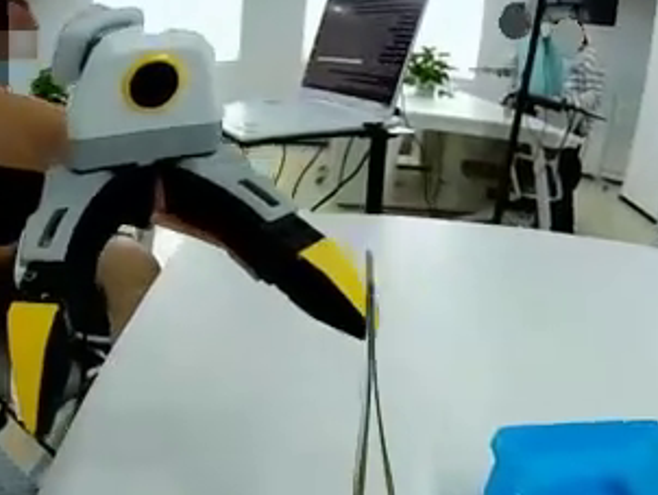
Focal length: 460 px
- What is the true 3D distance from the surface at (465, 483) to the surface at (49, 347)?
A. 9 in
B. 7 in
- A. 9 in
- is the surface at (471, 155) further away than 150 in from cam
A. No
B. Yes
- A. No
- So how far away from us is the surface at (83, 312) in this picture?
A. 48 in
B. 13 in
C. 7 in
D. 25 in
- C. 7 in
